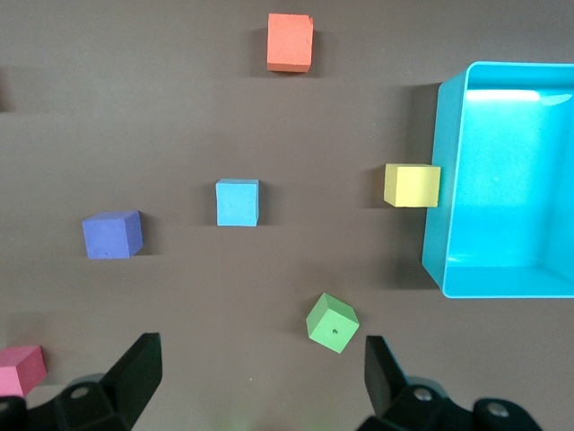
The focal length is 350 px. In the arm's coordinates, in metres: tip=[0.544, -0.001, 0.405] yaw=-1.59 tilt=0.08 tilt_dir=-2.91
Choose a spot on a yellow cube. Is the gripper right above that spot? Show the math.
Yellow cube: pixel (411, 184)
Spot straight below the gripper: (275, 205)
Error right in the picture ≈ 0.199 m
Error up in the picture ≈ 0.037 m
Picture right, in the arm's axes = (cos(yaw), sin(yaw)) = (cos(-1.59), sin(-1.59)) = (-0.019, -1.000)
Picture up, in the arm's axes = (-sin(yaw), cos(yaw)) = (1.000, -0.019)
Move = error right · picture right + error up · picture up = 0.199 · (-0.019, -1.000) + 0.037 · (1.000, -0.019) = (0.033, -0.200) m
New position = tip + move = (0.544, -0.001) + (0.033, -0.200) = (0.577, -0.201) m
Length of the move = √(0.033² + (-0.200)²) = 0.203 m
Lined up (within 0.02 m)? 0.203 ≥ 0.02, so no
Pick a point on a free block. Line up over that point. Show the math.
Free block: pixel (112, 233)
Spot straight below the gripper: (275, 205)
Error right in the picture ≈ -0.240 m
Error up in the picture ≈ -0.030 m
Picture right, in the arm's axes = (cos(yaw), sin(yaw)) = (cos(-1.59), sin(-1.59)) = (-0.019, -1.000)
Picture up, in the arm's axes = (-sin(yaw), cos(yaw)) = (1.000, -0.019)
Move = error right · picture right + error up · picture up = -0.240 · (-0.019, -1.000) + (-0.030) · (1.000, -0.019) = (-0.025, 0.241) m
New position = tip + move = (0.544, -0.001) + (-0.025, 0.241) = (0.519, 0.240) m
Length of the move = √((-0.025)² + 0.241²) = 0.242 m
Lined up to begin with (within 0.02 m)? 0.242 ≥ 0.02, so no
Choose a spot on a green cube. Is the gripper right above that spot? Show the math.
Green cube: pixel (332, 321)
Spot straight below the gripper: (275, 205)
Error right in the picture ≈ 0.087 m
Error up in the picture ≈ -0.178 m
Picture right, in the arm's axes = (cos(yaw), sin(yaw)) = (cos(-1.59), sin(-1.59)) = (-0.019, -1.000)
Picture up, in the arm's axes = (-sin(yaw), cos(yaw)) = (1.000, -0.019)
Move = error right · picture right + error up · picture up = 0.087 · (-0.019, -1.000) + (-0.178) · (1.000, -0.019) = (-0.180, -0.084) m
New position = tip + move = (0.544, -0.001) + (-0.180, -0.084) = (0.364, -0.085) m
Length of the move = √((-0.180)² + (-0.084)²) = 0.199 m
Lined up (within 0.02 m)? 0.199 ≥ 0.02, so no
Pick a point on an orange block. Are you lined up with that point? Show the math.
Orange block: pixel (290, 36)
Spot straight below the gripper: (275, 205)
Error right in the picture ≈ 0.024 m
Error up in the picture ≈ 0.237 m
Picture right, in the arm's axes = (cos(yaw), sin(yaw)) = (cos(-1.59), sin(-1.59)) = (-0.019, -1.000)
Picture up, in the arm's axes = (-sin(yaw), cos(yaw)) = (1.000, -0.019)
Move = error right · picture right + error up · picture up = 0.024 · (-0.019, -1.000) + 0.237 · (1.000, -0.019) = (0.237, -0.029) m
New position = tip + move = (0.544, -0.001) + (0.237, -0.029) = (0.781, -0.030) m
Length of the move = √(0.237² + (-0.029)²) = 0.239 m
Lined up (within 0.02 m)? 0.239 ≥ 0.02, so no
